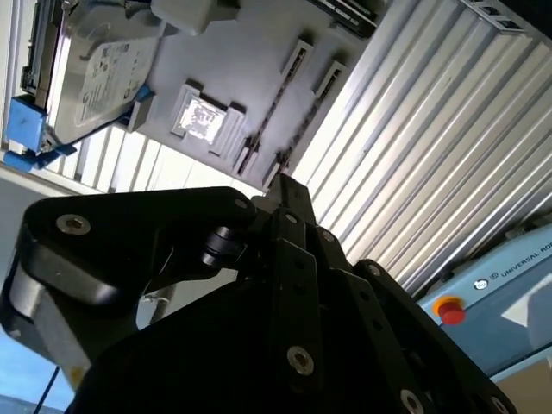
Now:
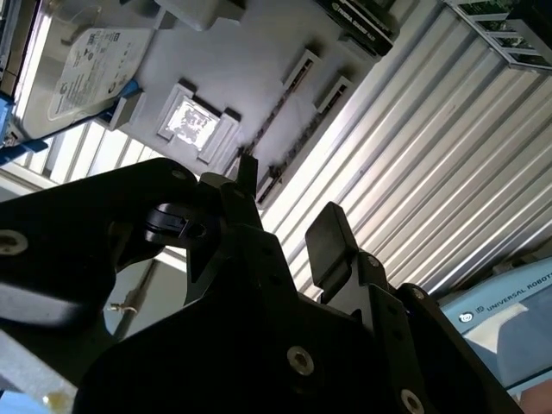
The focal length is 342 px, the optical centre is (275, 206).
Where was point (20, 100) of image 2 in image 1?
[51, 111]
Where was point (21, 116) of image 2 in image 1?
[53, 125]
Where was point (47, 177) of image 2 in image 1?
[79, 181]
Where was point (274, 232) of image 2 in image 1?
hidden
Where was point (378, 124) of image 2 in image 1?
[376, 103]
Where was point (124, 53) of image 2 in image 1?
[134, 62]
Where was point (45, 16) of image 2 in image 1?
[65, 38]
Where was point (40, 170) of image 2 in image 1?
[72, 173]
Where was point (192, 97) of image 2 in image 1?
[199, 95]
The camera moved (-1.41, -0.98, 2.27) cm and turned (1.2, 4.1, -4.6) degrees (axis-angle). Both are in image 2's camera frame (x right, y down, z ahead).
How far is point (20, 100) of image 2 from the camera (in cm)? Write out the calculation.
In image 1: (51, 111)
Lens distortion: small
Without the rotation = (51, 111) rotated by (-1.2, -4.1, 4.6) degrees = (25, 95)
Parallax in x = 25 - 20 = 5 px, too small to triangulate
Estimated depth ≈ 16.9 cm
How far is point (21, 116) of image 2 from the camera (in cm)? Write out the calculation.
In image 1: (53, 125)
Lens distortion: small
Without the rotation = (53, 125) rotated by (-1.2, -4.1, 4.6) degrees = (25, 109)
Parallax in y = 109 - 116 = -7 px, too small to triangulate
Estimated depth ≈ 17.5 cm
